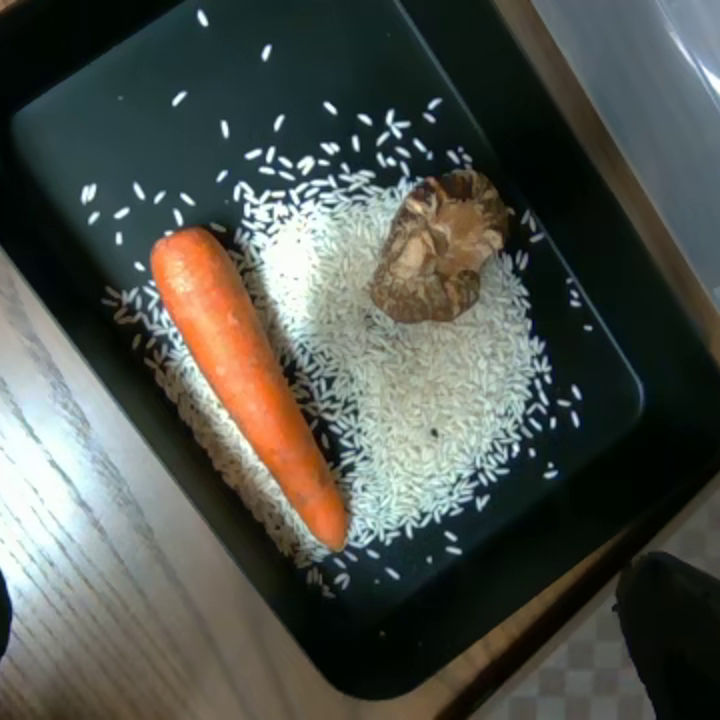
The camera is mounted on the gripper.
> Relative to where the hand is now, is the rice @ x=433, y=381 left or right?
right
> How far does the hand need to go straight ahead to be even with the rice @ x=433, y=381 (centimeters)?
17 centimeters
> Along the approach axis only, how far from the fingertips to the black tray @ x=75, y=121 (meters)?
0.19 meters
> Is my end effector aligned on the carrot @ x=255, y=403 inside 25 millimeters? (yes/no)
no
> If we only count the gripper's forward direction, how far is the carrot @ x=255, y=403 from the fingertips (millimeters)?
136 millimeters
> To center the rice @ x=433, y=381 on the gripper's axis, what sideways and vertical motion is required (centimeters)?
5 centimeters to the right, then 5 centimeters down
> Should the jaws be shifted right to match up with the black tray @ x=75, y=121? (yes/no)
no
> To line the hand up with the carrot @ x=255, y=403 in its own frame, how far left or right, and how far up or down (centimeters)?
2 centimeters to the left, then 5 centimeters down
